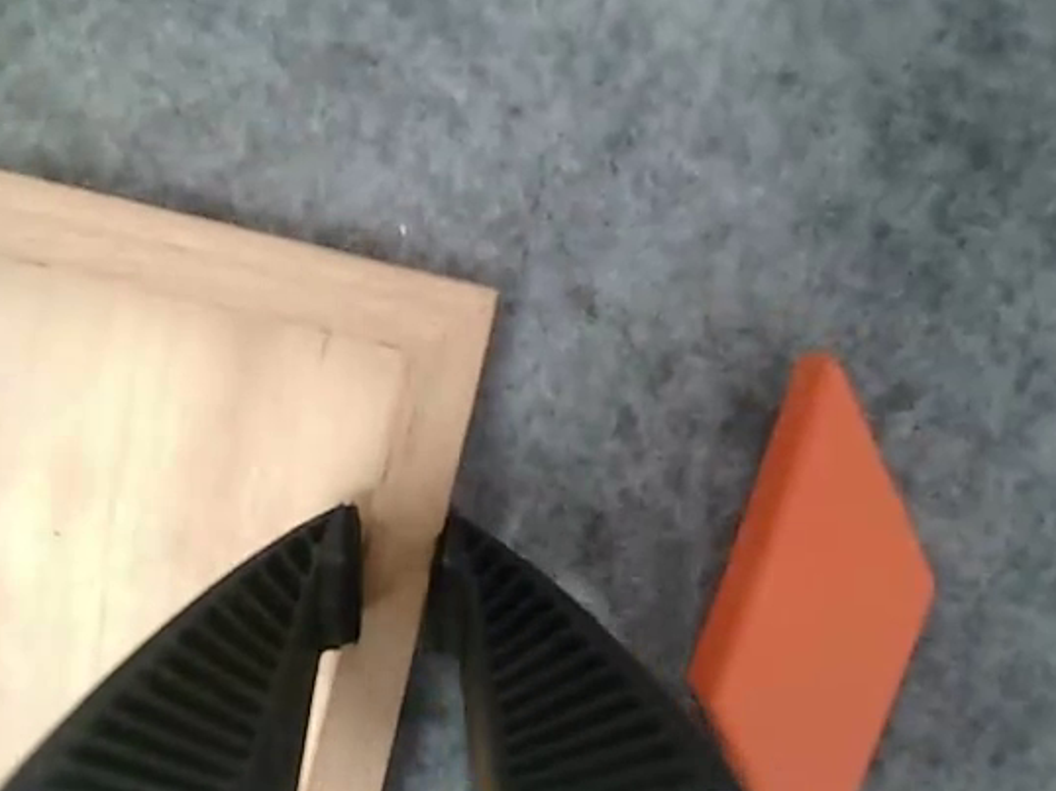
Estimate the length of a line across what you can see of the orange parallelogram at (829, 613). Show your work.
True span ≈ 2.7 cm
Edges: (721, 576), (916, 644)
Apparent span = sqrt((916 - 721)^2 + (644 - 576)^2) = 207 px
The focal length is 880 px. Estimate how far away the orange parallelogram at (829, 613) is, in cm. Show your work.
Distance from the camera = focal length * true span / apparent span = 880 * 2.7 / 207 = 11.5 cm
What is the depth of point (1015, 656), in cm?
12.8
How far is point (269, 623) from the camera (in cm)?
9.7
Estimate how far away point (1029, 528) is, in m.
0.126
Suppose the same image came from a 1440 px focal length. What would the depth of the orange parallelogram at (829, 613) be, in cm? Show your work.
Distance from the camera = focal length * true span / apparent span = 1440 * 2.7 / 207 = 18.8 cm
